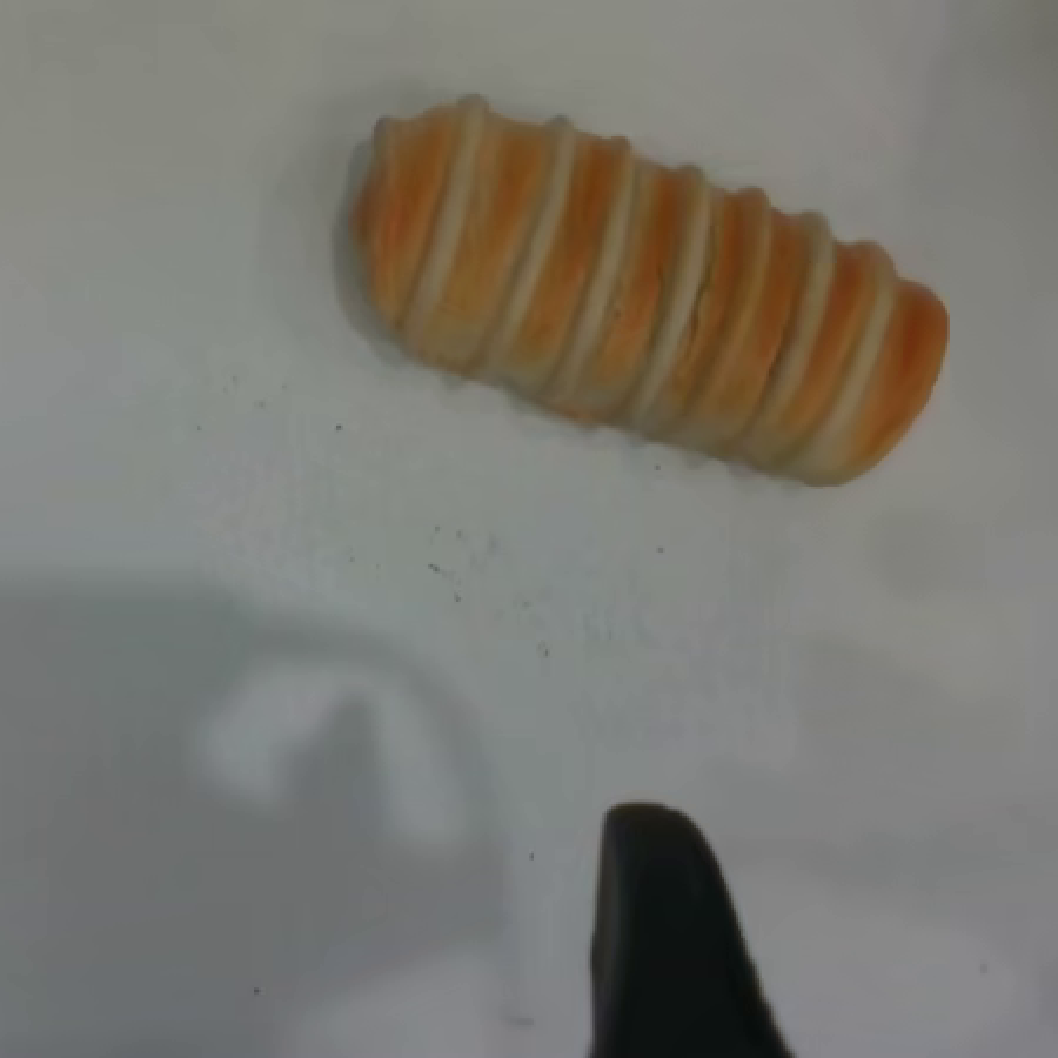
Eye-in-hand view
[request] In the real world, how wide is the long bread at <650, 288>?
[reply] Just about 5.9 cm.
[request] What's the end-to-end length of the long bread at <650, 288>?
[reply] Approximately 13.4 cm.
[request] Depth of the long bread at <650, 288> from the viewer?
[reply] Around 30.0 cm.
